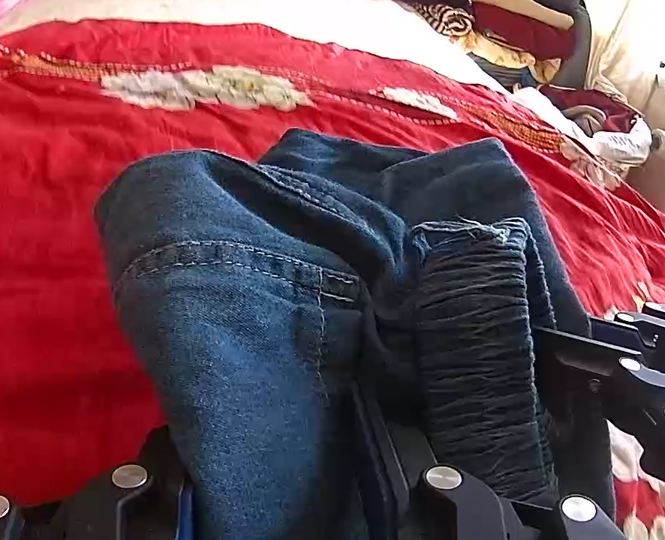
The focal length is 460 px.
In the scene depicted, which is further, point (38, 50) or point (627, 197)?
point (627, 197)

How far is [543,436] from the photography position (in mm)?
118

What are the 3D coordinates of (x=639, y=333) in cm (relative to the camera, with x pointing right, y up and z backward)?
(11.8, -2.3, -14.7)

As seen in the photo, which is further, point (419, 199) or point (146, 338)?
point (419, 199)

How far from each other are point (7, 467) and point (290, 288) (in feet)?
0.44

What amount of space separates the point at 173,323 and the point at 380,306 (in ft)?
0.20

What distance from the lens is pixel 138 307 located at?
9.6 cm

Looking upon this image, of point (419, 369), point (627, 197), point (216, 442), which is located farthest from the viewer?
point (627, 197)

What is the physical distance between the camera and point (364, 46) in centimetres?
70.9

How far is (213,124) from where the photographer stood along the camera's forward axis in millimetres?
343

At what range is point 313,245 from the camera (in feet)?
0.43

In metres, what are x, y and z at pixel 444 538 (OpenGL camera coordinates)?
(0.020, -0.044, -0.066)

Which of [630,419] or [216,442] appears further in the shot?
[630,419]

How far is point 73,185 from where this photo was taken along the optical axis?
0.801 feet

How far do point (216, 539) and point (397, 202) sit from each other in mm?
143

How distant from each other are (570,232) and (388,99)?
0.814ft

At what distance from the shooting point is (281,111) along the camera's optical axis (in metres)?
0.40

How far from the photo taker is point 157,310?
94 millimetres

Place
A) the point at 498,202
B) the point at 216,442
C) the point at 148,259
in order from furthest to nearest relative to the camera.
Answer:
the point at 498,202 > the point at 148,259 > the point at 216,442

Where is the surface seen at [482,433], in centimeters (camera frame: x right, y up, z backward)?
(4.1, -4.4, -11.5)

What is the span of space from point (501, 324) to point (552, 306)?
0.143ft

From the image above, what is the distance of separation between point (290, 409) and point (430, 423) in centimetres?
4.3

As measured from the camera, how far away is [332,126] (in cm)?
40.4
